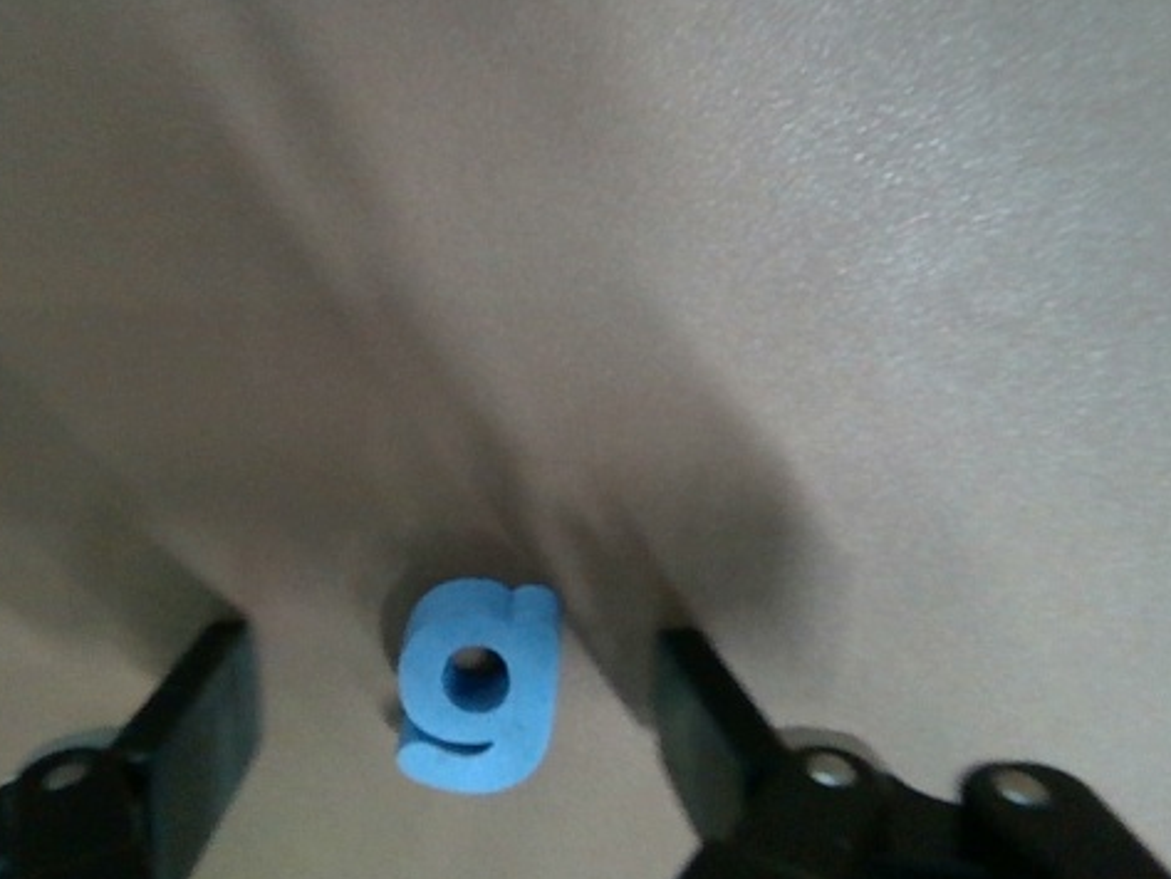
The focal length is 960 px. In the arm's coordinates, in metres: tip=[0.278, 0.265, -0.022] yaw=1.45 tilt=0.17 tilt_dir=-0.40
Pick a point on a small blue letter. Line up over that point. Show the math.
Small blue letter: at (481, 645)
Where the gripper would land: (459, 649)
Gap right in the image ≈ 0.006 m
Gap up in the image ≈ 0.016 m
Image right, in the arm's axes = (cos(yaw), sin(yaw)) = (cos(1.45), sin(1.45)) = (0.121, 0.993)
Image up, in the arm's axes = (-sin(yaw), cos(yaw)) = (-0.993, 0.121)
Move = gap right × image right + gap up × image up = 0.006 × (0.121, 0.993) + 0.016 × (-0.993, 0.121) = (-0.015, 0.008) m
Target = tip + move = (0.278, 0.265) + (-0.015, 0.008) = (0.263, 0.273) m
Length of the move = √((-0.015)² + 0.008²) = 0.017 m
Lined up before the move (within 0.02 m)? 0.017 < 0.02, so yes
